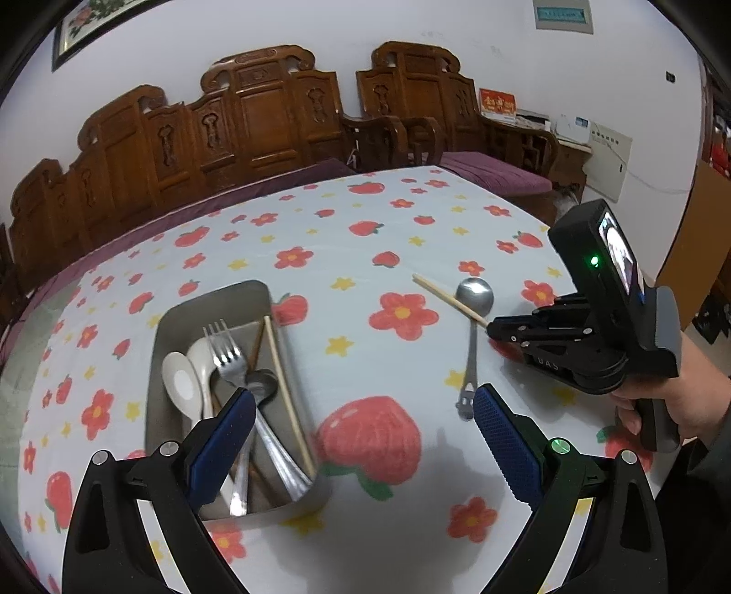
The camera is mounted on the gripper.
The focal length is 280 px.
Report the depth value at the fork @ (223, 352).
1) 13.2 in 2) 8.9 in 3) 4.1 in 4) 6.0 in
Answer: 2
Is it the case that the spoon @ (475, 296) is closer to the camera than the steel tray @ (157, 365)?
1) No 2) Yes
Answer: 1
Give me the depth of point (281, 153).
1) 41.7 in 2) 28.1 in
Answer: 1
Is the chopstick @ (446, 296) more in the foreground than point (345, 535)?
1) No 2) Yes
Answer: 1
